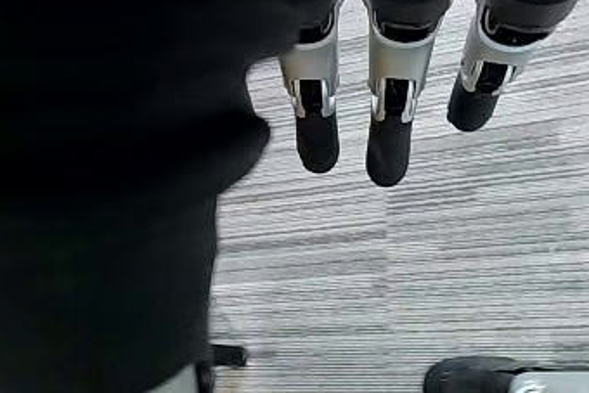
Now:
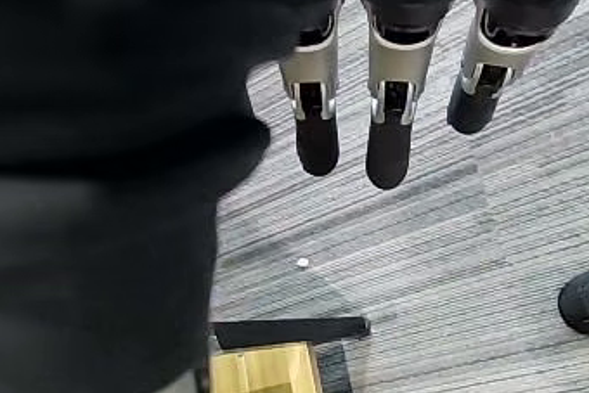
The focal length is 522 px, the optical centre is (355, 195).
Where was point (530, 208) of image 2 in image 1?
[422, 285]
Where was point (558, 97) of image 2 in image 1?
[471, 192]
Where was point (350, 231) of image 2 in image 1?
[255, 260]
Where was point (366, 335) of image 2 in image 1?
[241, 366]
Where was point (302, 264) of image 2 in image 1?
hidden
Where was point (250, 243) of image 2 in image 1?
hidden
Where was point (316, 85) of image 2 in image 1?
on the gripper
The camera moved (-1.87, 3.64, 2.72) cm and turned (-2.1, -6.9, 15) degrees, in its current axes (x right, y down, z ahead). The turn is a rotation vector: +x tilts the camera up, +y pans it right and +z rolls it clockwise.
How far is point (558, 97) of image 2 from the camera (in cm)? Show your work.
Match in image 1: (471, 192)
Lens distortion: small
Without the rotation = (471, 192) rotated by (2.1, 6.9, -15) degrees = (531, 133)
Shift in y = 133 - 97 = 36 px
Pixels from centre = 133 - 195 = -62 px
Depth = (focal length · move down - pixels from centre · move ahead) / shift = (522 · 3.64 - (-62) · 2.72) / 36 = (1900.08 - (-168.64)) / 36 = 2068.72 / 36 = 57.5 cm
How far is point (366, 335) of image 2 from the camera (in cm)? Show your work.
Match in image 1: (241, 366)
Lens distortion: small
Without the rotation = (241, 366) rotated by (2.1, 6.9, -15) degrees = (350, 358)
Shift in y = 358 - 335 = 23 px
Pixels from centre = 358 - 195 = 163 px
Depth = (focal length · move down - pixels from centre · move ahead) / shift = (522 · 3.64 - 163 · 2.72) / 23 = (1900.08 - 443.36) / 23 = 1456.72 / 23 = 63.3 cm
